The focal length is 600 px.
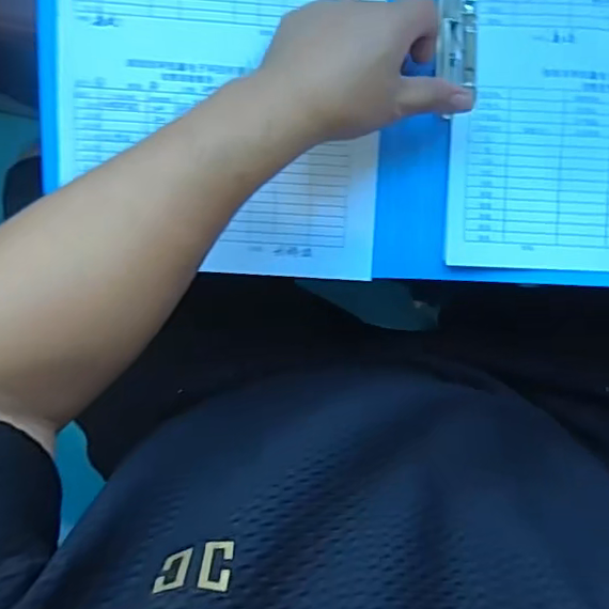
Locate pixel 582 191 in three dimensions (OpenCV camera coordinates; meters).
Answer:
(0.192, -0.077, 0.382)

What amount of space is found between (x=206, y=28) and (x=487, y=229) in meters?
0.231

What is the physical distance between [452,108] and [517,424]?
0.212 metres

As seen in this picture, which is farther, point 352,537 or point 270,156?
point 270,156

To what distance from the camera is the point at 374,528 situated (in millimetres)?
276

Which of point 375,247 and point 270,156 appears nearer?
point 270,156

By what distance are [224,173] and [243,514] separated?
0.506ft

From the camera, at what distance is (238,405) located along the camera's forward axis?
0.408m

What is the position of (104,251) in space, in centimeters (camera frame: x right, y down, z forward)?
(-8.5, -2.5, 27.7)

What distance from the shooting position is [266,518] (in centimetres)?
25.5

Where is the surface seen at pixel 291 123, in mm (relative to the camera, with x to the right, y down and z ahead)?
(-6, -96, 309)

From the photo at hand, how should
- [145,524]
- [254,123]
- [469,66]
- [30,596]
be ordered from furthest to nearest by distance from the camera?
[469,66] > [254,123] > [145,524] > [30,596]

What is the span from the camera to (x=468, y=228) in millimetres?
394

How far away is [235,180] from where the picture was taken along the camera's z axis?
0.308 metres

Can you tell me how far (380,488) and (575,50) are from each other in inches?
11.88

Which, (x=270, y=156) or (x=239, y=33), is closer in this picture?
(x=270, y=156)

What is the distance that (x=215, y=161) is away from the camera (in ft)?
0.973

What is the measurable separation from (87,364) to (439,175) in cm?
24.0

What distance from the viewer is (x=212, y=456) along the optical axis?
12.68 inches

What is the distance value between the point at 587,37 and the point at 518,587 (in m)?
0.329

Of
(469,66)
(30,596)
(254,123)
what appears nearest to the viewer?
(30,596)

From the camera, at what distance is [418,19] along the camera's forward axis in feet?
1.059

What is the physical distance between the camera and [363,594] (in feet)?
0.757
